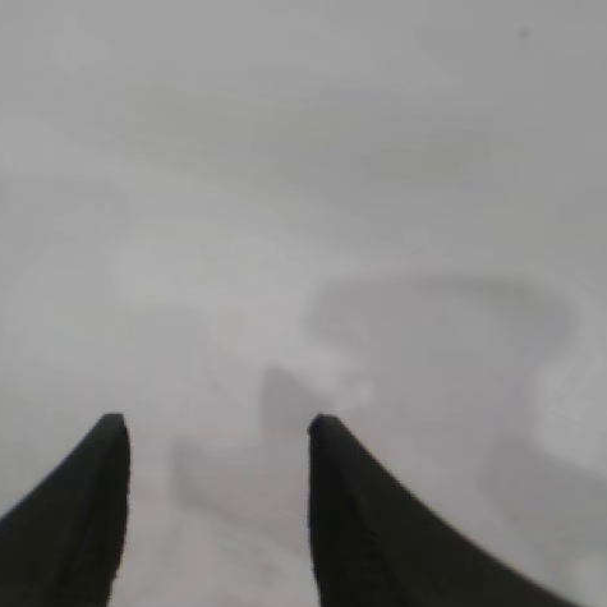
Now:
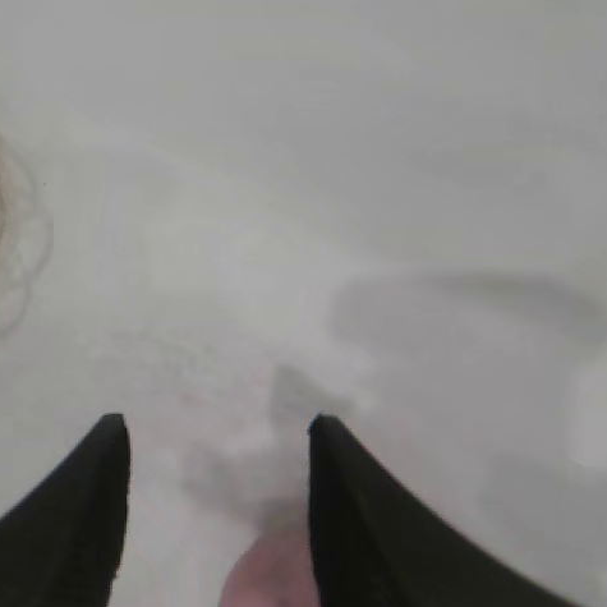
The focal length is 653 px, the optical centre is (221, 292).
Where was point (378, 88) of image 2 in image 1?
[303, 216]
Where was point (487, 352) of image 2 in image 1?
[421, 476]
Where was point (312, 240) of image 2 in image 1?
[249, 366]
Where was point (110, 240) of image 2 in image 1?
[52, 370]
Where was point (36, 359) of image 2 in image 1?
out of view
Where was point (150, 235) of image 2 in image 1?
[92, 363]
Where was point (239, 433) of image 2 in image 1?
[190, 565]
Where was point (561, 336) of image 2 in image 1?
[488, 460]
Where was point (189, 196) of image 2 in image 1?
[129, 322]
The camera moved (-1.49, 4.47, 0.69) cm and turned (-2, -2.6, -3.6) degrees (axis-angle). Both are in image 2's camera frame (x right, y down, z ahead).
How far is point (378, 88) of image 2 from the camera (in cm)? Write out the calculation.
In image 1: (303, 216)
Lens distortion: small
Corrected for the turn = (303, 216) rotated by (2, 2.6, 3.6) degrees = (339, 199)
Shift in y = 199 - 88 = 111 px
Pixels from centre = 199 - 292 = -93 px
Depth = (focal length * move down - pixels from centre * move ahead) / shift = (653 * 4.47 - (-93) * 0.69) / 111 = (2918.91 - (-64.17)) / 111 = 2983.08 / 111 = 26.9 cm
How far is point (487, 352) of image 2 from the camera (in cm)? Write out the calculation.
In image 1: (421, 476)
Lens distortion: small
Corrected for the turn = (421, 476) rotated by (2, 2.6, 3.6) degrees = (440, 467)
Shift in y = 467 - 352 = 115 px
Pixels from centre = 467 - 292 = 175 px
Depth = (focal length * move down - pixels from centre * move ahead) / shift = (653 * 4.47 - 175 * 0.69) / 115 = (2918.91 - 120.75) / 115 = 2798.16 / 115 = 24.3 cm
